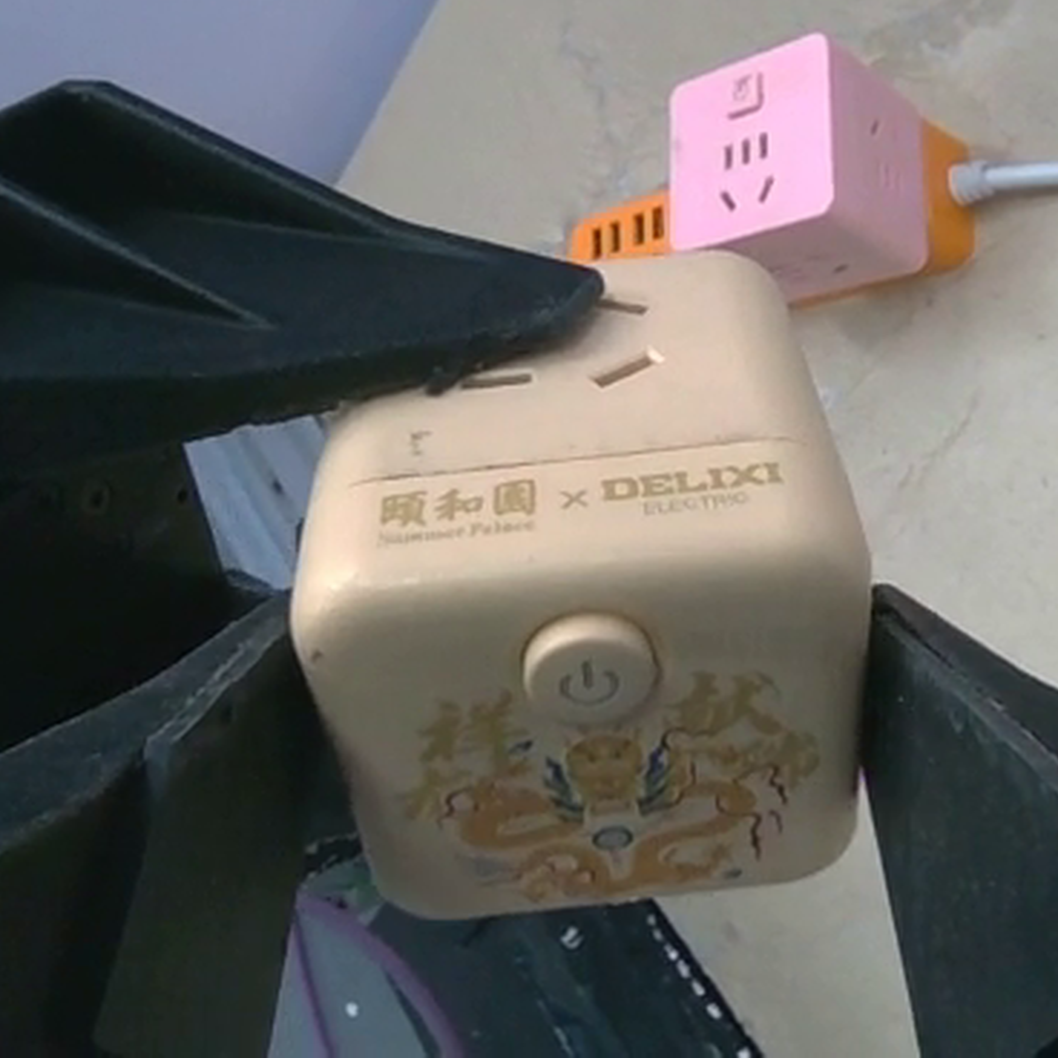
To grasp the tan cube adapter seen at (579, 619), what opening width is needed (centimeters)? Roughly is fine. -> Approximately 5 cm.
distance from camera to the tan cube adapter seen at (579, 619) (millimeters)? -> Estimated at 113 mm.
